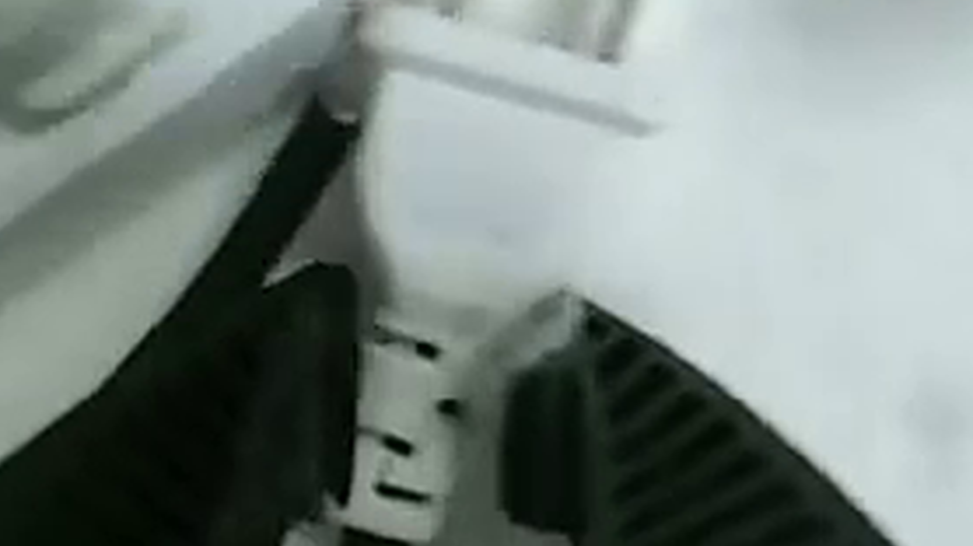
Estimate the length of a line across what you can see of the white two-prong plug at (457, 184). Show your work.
Physical size ≈ 1.9 cm
Endpoints: (362, 176), (609, 199)
Size in the image = √((609 - 362)² + (199 - 176)²) = 248 px
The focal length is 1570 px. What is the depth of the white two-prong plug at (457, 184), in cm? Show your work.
Depth = focal length · physical size / size in the image = 1570 · 1.9 / 248 = 12.0 cm
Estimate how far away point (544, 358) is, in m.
0.120
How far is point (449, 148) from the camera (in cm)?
12.0
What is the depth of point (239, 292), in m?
0.126
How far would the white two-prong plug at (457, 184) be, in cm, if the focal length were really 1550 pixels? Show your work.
Depth = focal length · physical size / size in the image = 1550 · 1.9 / 248 = 11.9 cm
